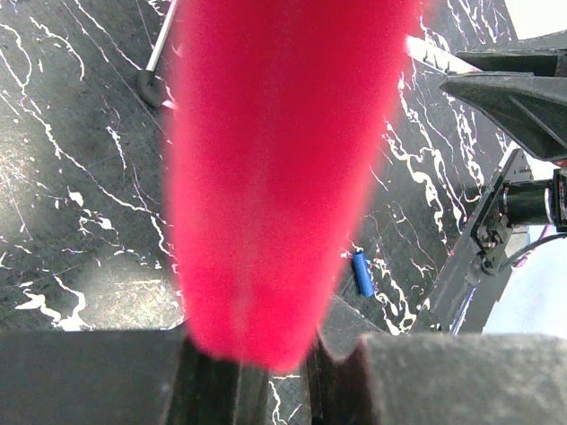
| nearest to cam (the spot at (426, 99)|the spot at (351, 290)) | the spot at (351, 290) |
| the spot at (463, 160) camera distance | 49.5 centimeters |
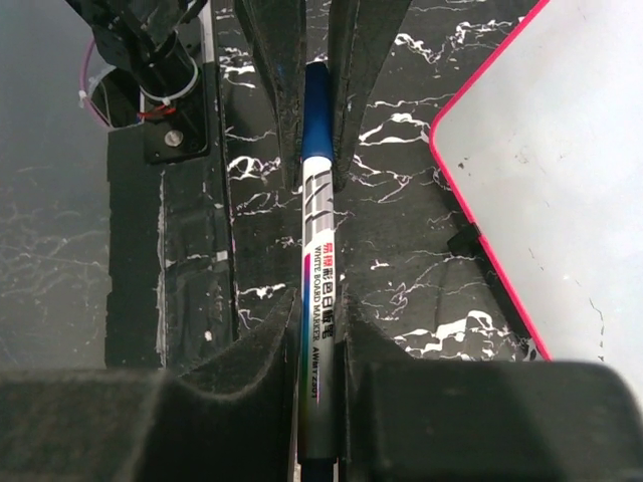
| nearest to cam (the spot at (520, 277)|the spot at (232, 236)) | the spot at (520, 277) |
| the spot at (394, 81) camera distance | 46.1 centimeters |
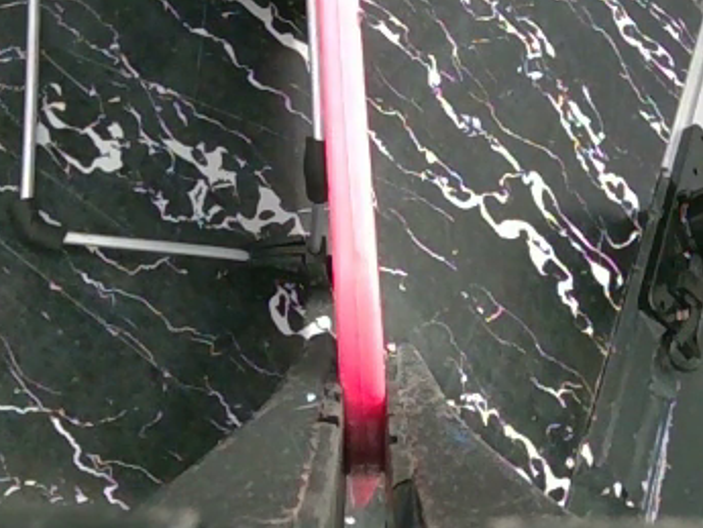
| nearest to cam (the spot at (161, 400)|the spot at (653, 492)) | the spot at (161, 400) |
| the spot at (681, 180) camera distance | 67.0 centimeters |
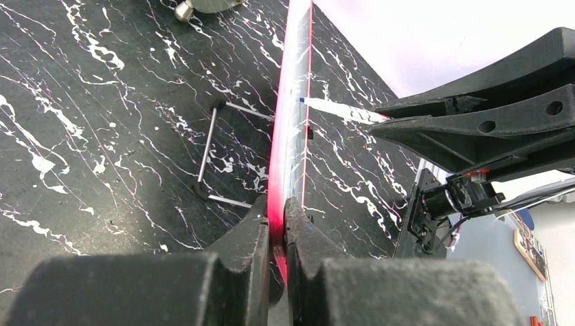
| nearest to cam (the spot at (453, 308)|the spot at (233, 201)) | the spot at (453, 308) |
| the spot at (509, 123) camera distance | 17.9 centimeters |
